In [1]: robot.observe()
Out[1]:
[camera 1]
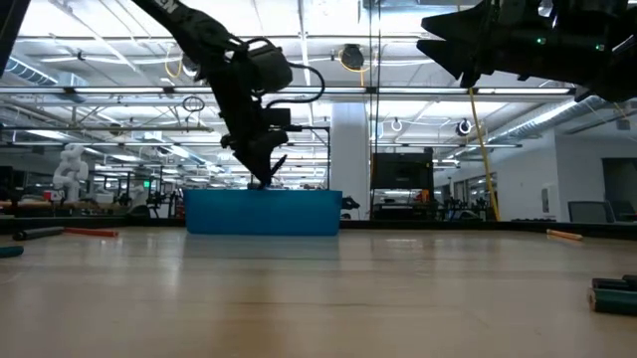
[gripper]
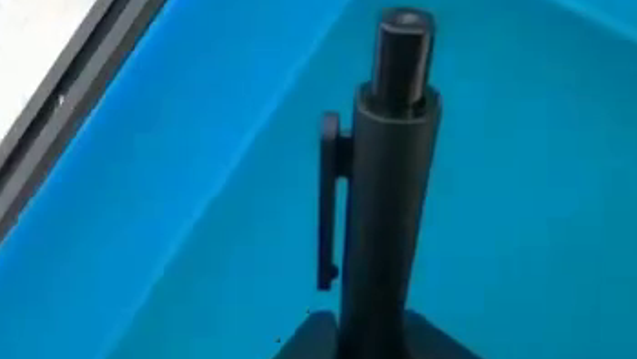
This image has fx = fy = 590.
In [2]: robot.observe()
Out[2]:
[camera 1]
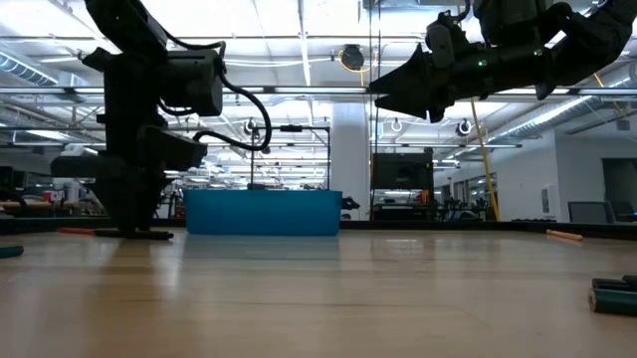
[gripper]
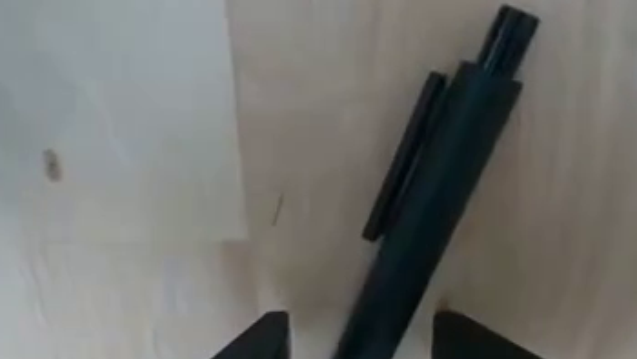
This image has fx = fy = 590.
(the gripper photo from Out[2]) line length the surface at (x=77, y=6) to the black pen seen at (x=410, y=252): 7.1 cm
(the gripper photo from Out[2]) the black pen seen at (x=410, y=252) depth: 9.9 cm
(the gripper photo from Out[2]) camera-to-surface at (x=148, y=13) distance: 10.2 cm
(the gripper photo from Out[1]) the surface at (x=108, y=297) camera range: 19.1 cm
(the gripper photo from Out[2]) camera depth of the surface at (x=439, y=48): 9.5 cm
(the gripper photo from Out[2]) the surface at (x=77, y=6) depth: 10.4 cm
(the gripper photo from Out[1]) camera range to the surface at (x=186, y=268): 20.8 cm
